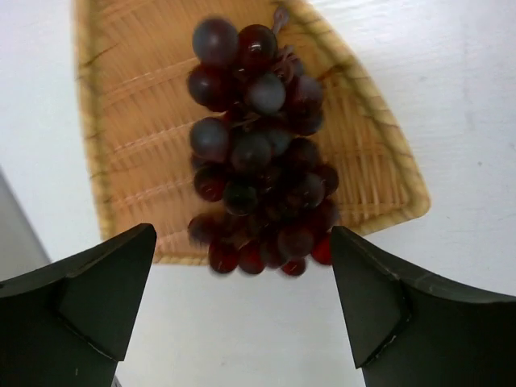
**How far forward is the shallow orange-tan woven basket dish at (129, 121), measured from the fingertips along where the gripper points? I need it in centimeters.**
9.7 cm

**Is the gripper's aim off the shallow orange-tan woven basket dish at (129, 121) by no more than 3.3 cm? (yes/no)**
No

